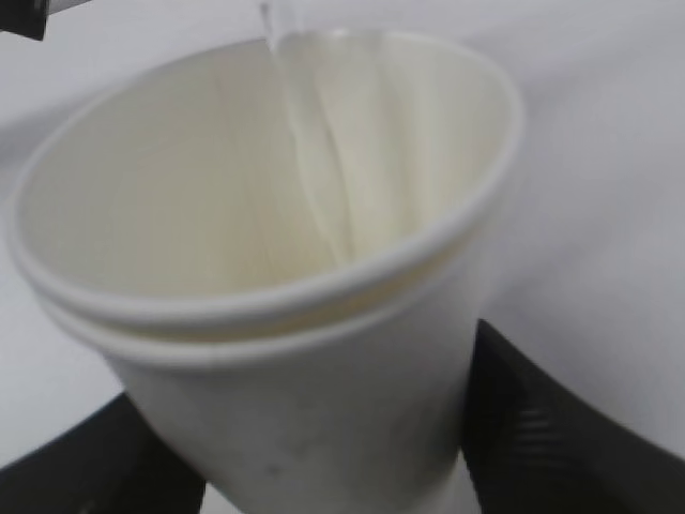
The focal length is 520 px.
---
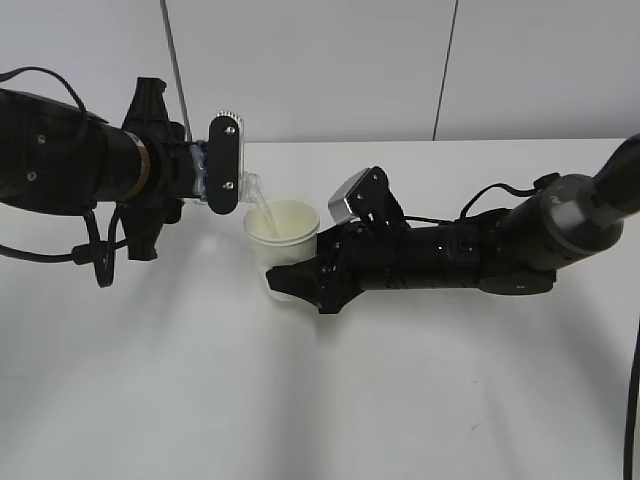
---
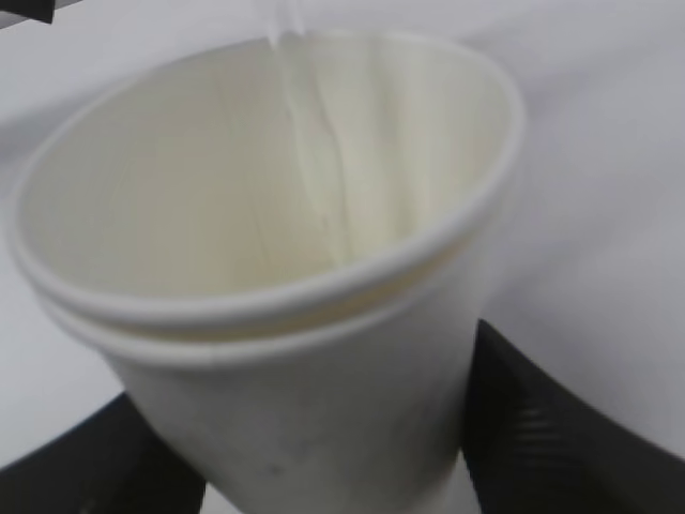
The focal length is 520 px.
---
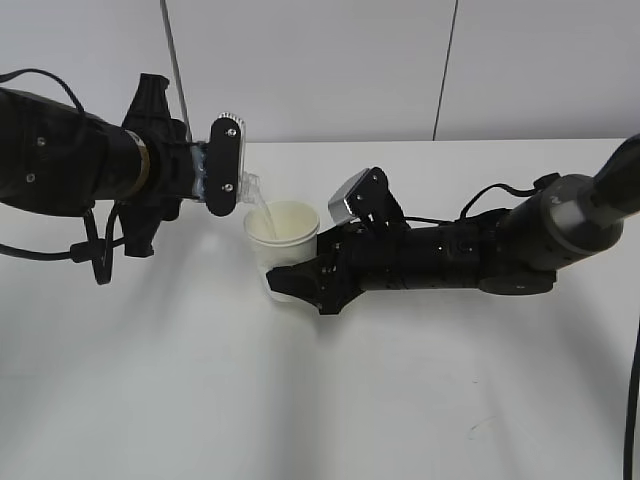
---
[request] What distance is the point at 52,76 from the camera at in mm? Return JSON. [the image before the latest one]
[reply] {"result_mm": 433}
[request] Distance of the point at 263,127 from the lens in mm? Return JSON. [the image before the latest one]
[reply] {"result_mm": 110}
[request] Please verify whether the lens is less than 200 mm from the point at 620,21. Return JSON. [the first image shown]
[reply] {"result": false}
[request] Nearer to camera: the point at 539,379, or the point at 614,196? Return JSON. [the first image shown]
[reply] {"result": "point at 539,379"}
